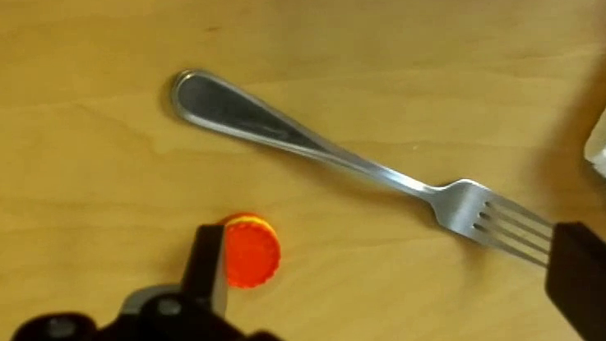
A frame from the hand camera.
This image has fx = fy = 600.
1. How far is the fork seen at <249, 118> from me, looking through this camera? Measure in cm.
27cm
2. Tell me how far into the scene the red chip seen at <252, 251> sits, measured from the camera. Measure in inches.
11in
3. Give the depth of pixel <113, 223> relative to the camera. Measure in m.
0.28m
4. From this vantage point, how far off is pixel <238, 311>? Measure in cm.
30cm
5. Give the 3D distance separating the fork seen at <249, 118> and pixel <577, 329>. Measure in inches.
7in
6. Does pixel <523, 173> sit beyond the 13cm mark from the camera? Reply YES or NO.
YES
